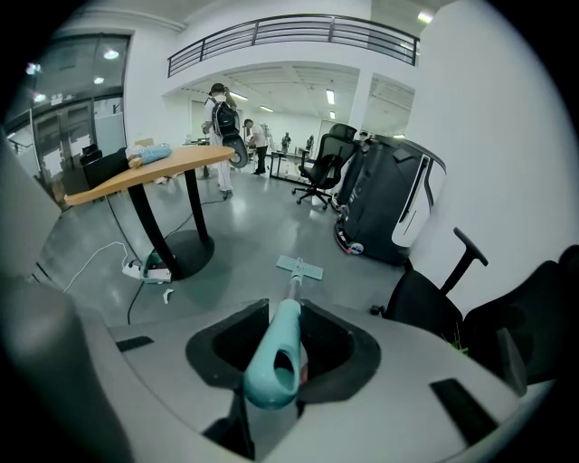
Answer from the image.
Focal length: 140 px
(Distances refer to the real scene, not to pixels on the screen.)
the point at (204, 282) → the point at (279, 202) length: 146 centimeters
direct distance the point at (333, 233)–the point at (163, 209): 220 centimeters
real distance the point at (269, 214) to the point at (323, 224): 67 centimeters
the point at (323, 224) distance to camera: 161 centimeters
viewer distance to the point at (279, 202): 196 centimeters
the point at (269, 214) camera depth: 164 centimeters
